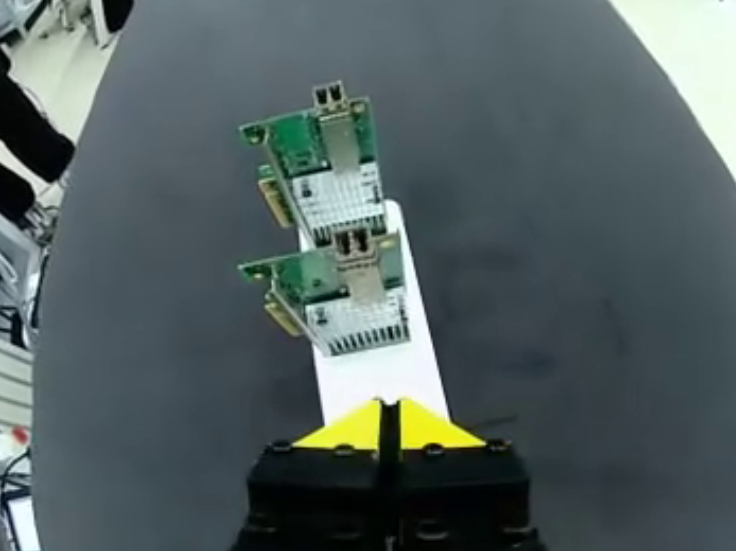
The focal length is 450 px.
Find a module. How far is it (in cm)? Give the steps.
Position in the image: (319, 181)
Edges: (258, 180), (376, 153)
Size in the image = √((376 - 258)² + (180 - 153)²) = 121 px
Actual size ≈ 6.6 cm
Depth = focal length · actual size / size in the image = 450 · 6.6 / 121 = 24.5 cm
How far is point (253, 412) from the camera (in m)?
0.28
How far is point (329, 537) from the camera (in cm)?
7.8
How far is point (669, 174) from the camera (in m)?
0.34
